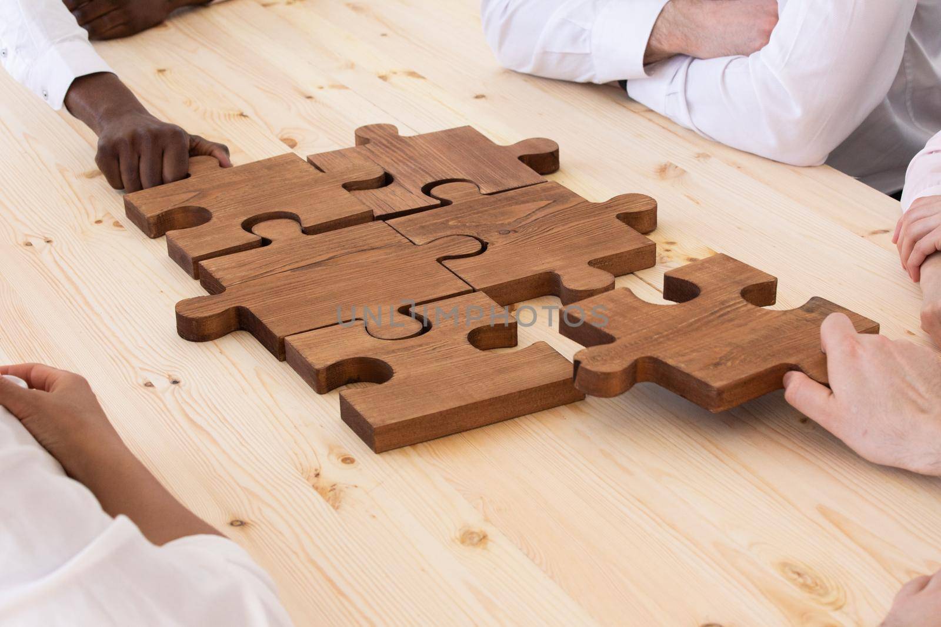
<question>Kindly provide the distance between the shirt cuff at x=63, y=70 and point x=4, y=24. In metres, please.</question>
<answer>The segment joining the shirt cuff at x=63, y=70 and point x=4, y=24 has a length of 0.11 m.</answer>
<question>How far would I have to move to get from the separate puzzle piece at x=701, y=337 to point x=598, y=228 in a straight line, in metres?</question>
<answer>Straight-line distance, the separate puzzle piece at x=701, y=337 to point x=598, y=228: 0.22 m.</answer>
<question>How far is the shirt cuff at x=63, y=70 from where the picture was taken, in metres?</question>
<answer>Measured from the camera, the shirt cuff at x=63, y=70 is 1.58 m away.</answer>
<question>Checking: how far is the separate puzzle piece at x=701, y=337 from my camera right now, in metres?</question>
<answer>The separate puzzle piece at x=701, y=337 has a depth from the camera of 1.16 m.</answer>
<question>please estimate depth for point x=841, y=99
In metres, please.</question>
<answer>The distance from the camera to point x=841, y=99 is 1.52 m.</answer>
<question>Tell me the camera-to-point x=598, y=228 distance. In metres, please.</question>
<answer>From the lens, point x=598, y=228 is about 1.35 m away.</answer>
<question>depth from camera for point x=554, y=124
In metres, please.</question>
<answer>Point x=554, y=124 appears at a camera distance of 1.65 m.</answer>
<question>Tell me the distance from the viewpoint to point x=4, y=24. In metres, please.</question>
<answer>The z-distance from the camera to point x=4, y=24 is 1.64 m.</answer>
